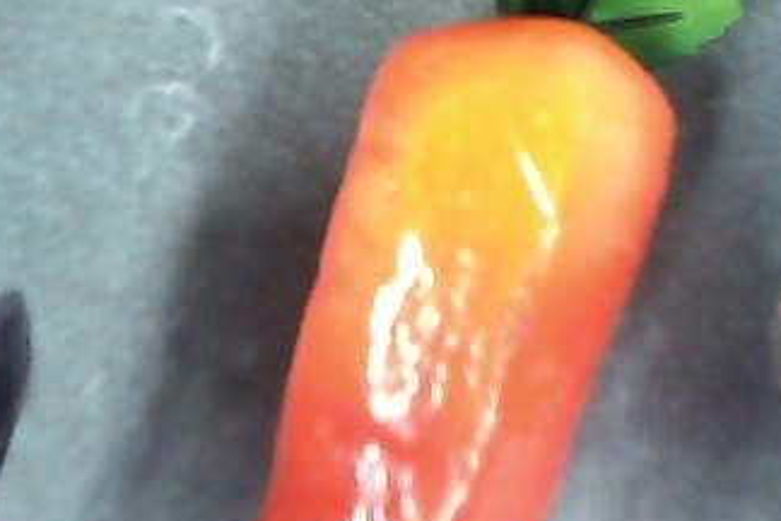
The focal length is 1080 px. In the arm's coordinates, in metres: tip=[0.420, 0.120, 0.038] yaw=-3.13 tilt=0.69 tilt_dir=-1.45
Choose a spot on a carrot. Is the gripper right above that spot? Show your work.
Carrot: pixel (466, 307)
Spot straight below the gripper: (411, 319)
Gap right in the picture ≈ 0.007 m
Gap up in the picture ≈ 0.000 m
Picture right, in the arm's axes = (cos(yaw), sin(yaw)) = (cos(-3.13), sin(-3.13)) = (-1.000, -0.012)
Picture up, in the arm's axes = (-sin(yaw), cos(yaw)) = (0.012, -1.000)
Move = gap right × picture right + gap up × picture up = 0.007 × (-1.000, -0.012) + 0.000 × (0.012, -1.000) = (-0.007, 0.000) m
New position = tip + move = (0.420, 0.120) + (-0.007, 0.000) = (0.413, 0.120) m
Length of the move = √((-0.007)² + 0.000²) = 0.007 m
Lined up (within 0.02 m)? 0.007 < 0.02, so yes
